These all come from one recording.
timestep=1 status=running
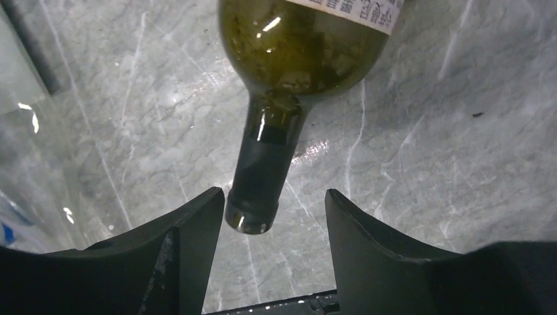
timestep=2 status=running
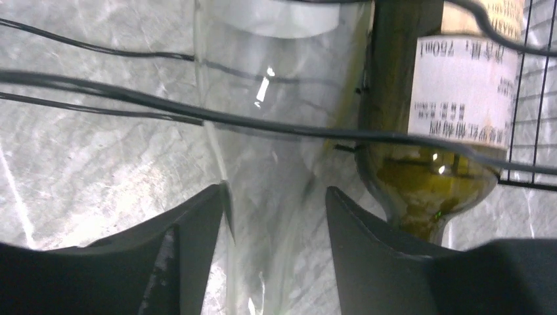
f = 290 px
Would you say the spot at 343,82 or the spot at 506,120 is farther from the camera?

the spot at 343,82

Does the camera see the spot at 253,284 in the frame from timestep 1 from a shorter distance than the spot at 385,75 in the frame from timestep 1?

no

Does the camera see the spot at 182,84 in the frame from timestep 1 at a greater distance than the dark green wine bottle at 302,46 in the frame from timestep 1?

yes

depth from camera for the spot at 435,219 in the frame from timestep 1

0.204 m

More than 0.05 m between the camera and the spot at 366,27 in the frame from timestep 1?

yes

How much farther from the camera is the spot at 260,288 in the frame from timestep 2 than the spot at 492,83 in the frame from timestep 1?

0.031 m

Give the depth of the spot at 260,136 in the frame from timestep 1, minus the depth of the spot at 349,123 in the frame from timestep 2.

-0.061 m

